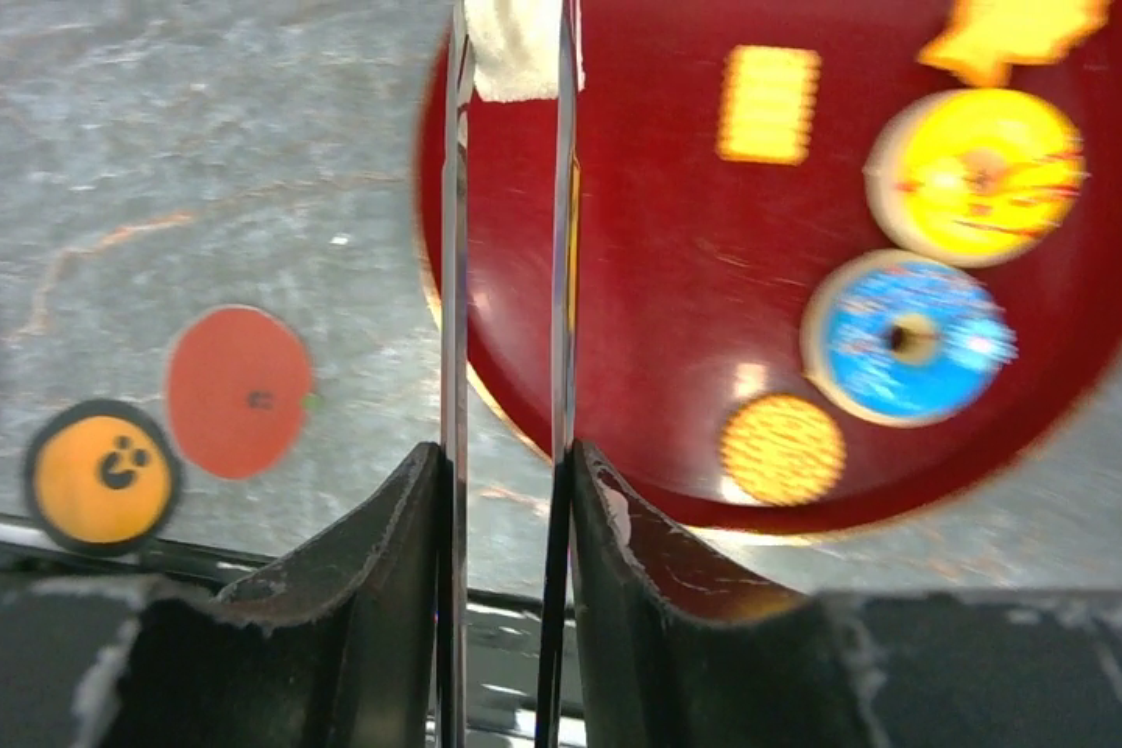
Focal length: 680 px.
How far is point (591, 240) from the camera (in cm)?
30.5
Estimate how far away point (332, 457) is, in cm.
33.1
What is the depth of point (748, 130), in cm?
28.3
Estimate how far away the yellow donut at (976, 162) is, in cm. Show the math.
Actual size ≈ 6.7 cm
Opposite edges: (966, 91), (984, 265)
Apparent size = √((984 − 966)² + (265 − 91)²) = 175 px
Distance from the camera = focal length × actual size ÷ apparent size = 680 × 6.7 ÷ 175 = 26.0 cm
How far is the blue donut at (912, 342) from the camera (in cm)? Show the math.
Actual size ≈ 7.0 cm
Opposite edges: (838, 274), (968, 405)
Apparent size = √((968 − 838)² + (405 − 274)²) = 185 px
Distance from the camera = focal length × actual size ÷ apparent size = 680 × 7.0 ÷ 185 = 25.7 cm
